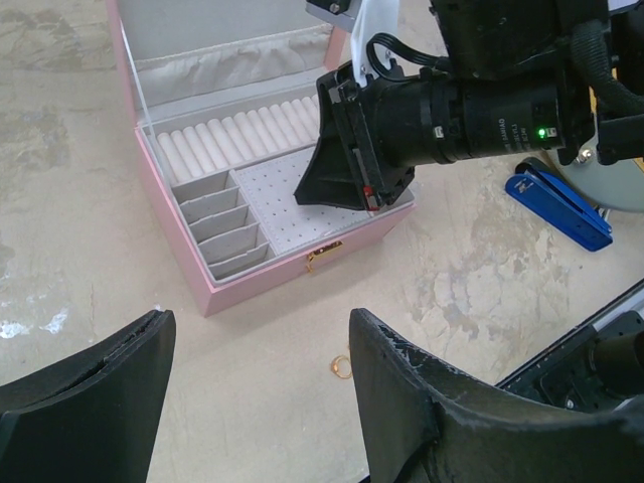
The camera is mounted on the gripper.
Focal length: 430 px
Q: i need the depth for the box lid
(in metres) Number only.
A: 0.39
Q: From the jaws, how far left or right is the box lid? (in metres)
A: left by 0.06
